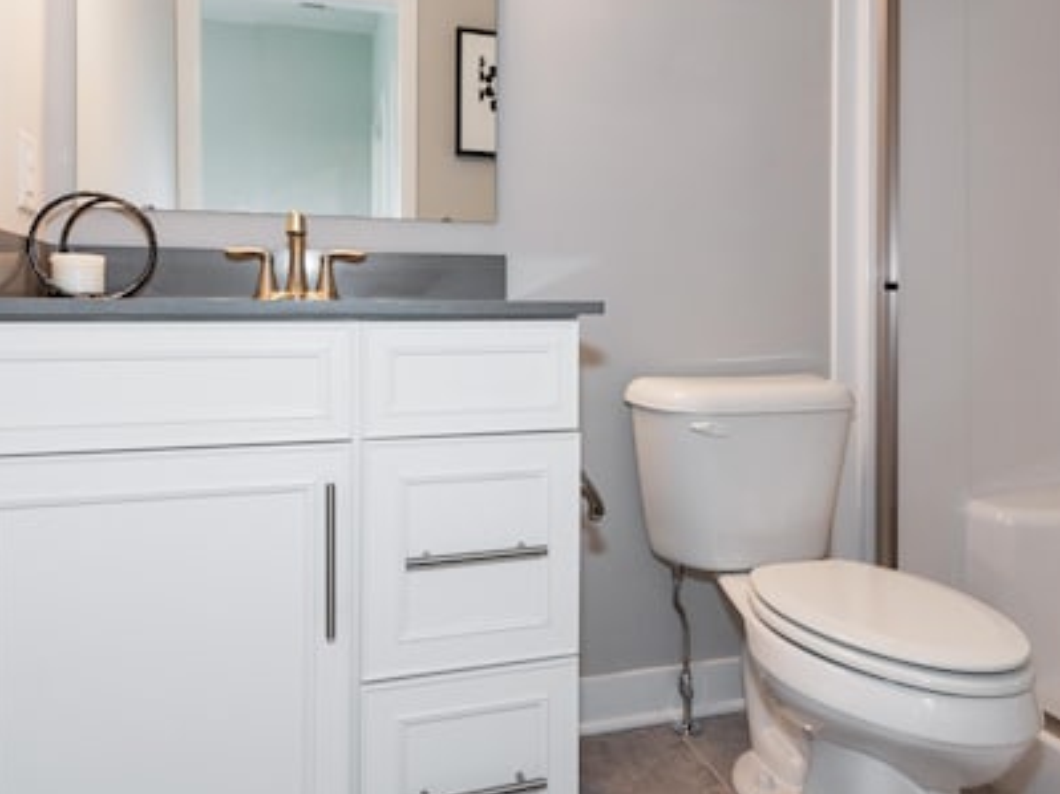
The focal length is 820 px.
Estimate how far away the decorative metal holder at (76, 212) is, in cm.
135.4
